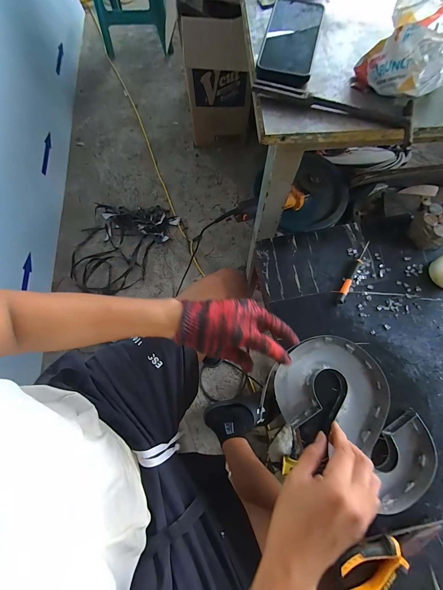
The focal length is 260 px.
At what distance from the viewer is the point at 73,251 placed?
3.754 ft

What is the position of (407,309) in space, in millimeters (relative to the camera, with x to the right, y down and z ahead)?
(334, 27, 453)

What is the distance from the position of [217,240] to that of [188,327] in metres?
0.855

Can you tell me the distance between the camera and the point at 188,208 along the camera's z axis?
1205 millimetres

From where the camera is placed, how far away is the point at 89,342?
37.9cm

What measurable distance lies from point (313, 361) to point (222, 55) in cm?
106.6

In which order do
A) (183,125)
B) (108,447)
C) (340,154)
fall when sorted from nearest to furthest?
(108,447), (340,154), (183,125)

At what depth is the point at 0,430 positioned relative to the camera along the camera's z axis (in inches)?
10.22

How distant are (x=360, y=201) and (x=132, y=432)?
895 mm

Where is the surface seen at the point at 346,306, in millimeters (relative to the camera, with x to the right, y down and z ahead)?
(226, 21, 458)

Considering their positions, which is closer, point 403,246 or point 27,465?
point 27,465

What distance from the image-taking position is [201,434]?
3.048 feet

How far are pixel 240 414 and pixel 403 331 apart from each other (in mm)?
580

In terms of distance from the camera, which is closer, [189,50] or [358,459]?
[358,459]

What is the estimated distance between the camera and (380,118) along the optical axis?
35.6cm

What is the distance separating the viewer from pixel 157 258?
1.138 metres

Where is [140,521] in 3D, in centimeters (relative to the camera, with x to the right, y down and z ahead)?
(-11.6, 32.6, 37.1)

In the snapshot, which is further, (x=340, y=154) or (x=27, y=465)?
(x=340, y=154)

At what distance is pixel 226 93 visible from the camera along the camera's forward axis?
1.053m

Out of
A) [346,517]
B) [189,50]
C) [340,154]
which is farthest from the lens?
[340,154]

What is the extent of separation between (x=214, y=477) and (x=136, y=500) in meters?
0.176

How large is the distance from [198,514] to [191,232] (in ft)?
3.208

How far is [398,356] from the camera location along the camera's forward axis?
1.412ft
